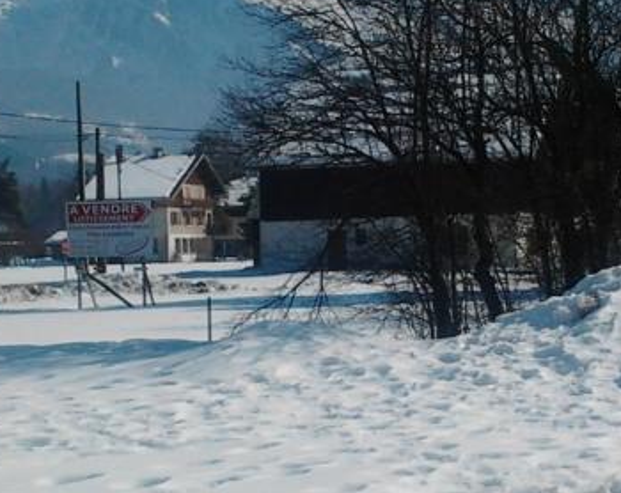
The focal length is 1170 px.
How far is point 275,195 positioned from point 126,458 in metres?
60.7

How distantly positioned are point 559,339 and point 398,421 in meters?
3.32

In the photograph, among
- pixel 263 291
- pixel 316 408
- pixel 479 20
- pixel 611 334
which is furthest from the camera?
pixel 263 291

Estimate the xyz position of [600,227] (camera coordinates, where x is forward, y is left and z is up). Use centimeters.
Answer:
(1788, -422, 29)

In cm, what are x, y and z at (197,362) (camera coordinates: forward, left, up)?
(1321, 127, -130)

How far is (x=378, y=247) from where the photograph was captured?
19816mm

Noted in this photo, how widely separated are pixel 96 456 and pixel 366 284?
42.3ft

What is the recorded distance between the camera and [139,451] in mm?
8409

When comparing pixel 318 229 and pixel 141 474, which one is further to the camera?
pixel 318 229

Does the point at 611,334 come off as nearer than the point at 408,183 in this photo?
Yes

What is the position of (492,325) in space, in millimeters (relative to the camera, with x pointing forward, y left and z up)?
(13365, -1985, -861)

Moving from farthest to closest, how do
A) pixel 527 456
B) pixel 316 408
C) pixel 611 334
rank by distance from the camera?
pixel 611 334
pixel 316 408
pixel 527 456

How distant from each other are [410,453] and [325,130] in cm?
1116

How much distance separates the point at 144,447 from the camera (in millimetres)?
8553

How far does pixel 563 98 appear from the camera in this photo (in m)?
18.1

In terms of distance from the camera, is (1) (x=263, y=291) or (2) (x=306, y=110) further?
(1) (x=263, y=291)

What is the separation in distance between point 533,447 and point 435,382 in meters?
3.20

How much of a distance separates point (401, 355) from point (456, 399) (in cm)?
261

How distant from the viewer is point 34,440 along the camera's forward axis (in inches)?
359

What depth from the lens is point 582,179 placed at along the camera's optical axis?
18087mm

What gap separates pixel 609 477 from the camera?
6.52m

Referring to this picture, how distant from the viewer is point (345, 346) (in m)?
13.1

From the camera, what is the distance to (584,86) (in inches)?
707
